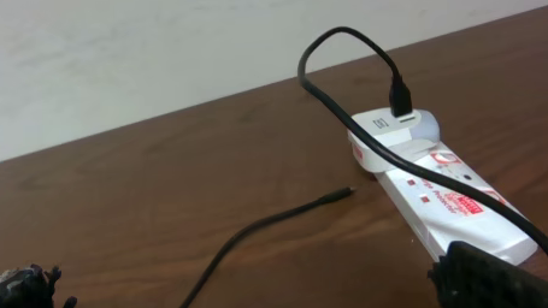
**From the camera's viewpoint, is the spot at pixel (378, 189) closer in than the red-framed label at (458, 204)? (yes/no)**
no

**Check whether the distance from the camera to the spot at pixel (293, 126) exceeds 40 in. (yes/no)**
no

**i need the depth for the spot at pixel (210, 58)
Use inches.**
22 in

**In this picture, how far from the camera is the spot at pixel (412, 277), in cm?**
28 cm

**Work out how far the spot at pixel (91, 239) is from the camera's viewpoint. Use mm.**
379 mm

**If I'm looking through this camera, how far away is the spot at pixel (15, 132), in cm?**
58 cm

